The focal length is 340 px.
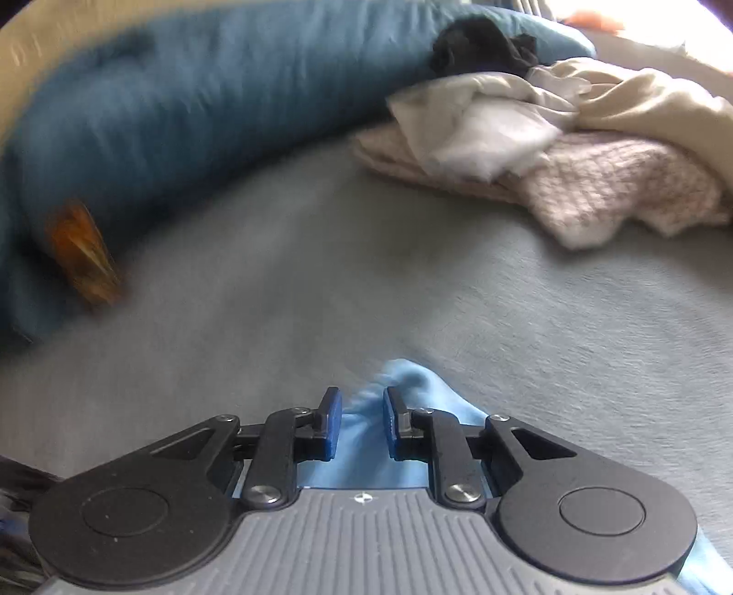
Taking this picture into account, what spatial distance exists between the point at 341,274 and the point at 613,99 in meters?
0.323

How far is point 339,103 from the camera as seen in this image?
41.1cm

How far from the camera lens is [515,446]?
0.240ft

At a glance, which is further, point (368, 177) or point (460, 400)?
point (368, 177)

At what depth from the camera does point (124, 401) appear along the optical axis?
208mm

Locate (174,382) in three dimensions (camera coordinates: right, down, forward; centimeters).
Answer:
(-12.9, 4.7, 20.6)

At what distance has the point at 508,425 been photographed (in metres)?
0.084

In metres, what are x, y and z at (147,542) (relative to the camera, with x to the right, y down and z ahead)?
(-0.036, 0.038, 0.038)

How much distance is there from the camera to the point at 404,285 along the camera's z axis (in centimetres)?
21.1

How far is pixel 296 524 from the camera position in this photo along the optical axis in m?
0.050

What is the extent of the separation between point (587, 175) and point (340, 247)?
0.200m

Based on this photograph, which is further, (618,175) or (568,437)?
(618,175)

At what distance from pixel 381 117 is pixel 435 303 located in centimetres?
39.5

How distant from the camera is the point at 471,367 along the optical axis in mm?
160

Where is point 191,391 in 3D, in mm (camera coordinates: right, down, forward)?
(-110, 49, 197)

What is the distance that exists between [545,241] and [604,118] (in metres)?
0.176

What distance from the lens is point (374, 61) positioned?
1.277ft

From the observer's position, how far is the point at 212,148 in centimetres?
38.2

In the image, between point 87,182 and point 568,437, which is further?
point 87,182

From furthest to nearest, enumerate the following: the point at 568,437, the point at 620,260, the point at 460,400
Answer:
the point at 620,260 → the point at 460,400 → the point at 568,437

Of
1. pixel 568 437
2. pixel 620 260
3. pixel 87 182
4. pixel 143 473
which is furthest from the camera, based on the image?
pixel 87 182

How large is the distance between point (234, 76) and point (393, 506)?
0.486 metres

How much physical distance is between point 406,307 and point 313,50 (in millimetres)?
415
